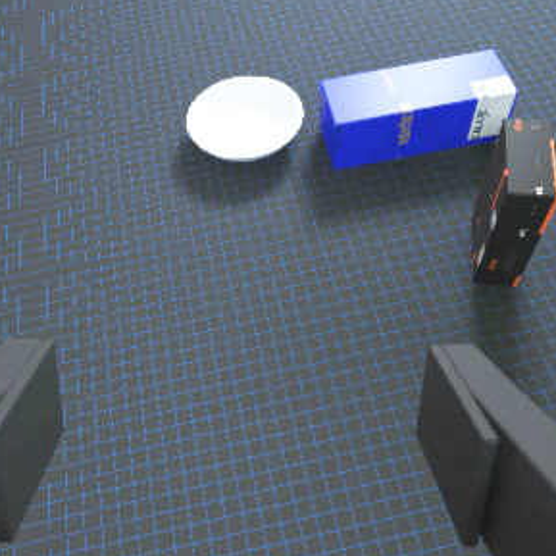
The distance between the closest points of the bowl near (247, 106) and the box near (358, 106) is 1.2cm.
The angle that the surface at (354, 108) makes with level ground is 0°.
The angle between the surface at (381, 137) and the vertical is 0°.
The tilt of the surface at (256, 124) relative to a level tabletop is 1°.
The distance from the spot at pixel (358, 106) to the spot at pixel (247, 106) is 9.2cm.
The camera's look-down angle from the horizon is 57°.
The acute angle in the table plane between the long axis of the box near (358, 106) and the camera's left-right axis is 10°.
